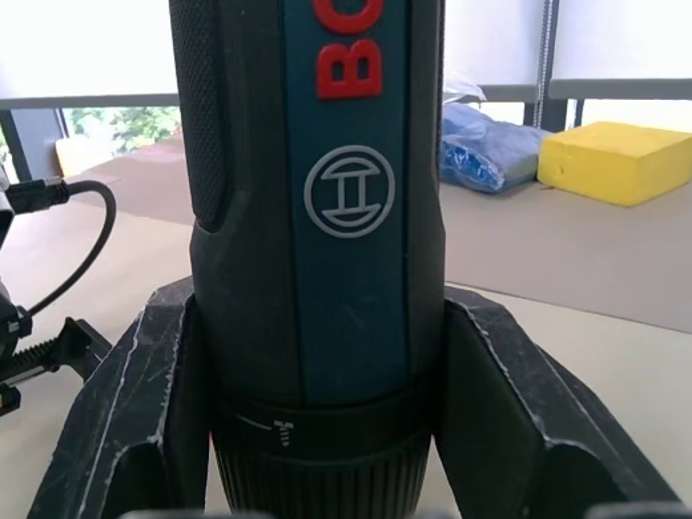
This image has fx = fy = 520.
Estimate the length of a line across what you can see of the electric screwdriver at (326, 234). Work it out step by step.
Actual span ≈ 3.4 cm
Opposite edges: (193, 234), (442, 234)
Apparent span = 442 - 193 = 249 px
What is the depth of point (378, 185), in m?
0.065
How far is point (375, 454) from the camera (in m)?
0.076
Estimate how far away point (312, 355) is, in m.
0.069
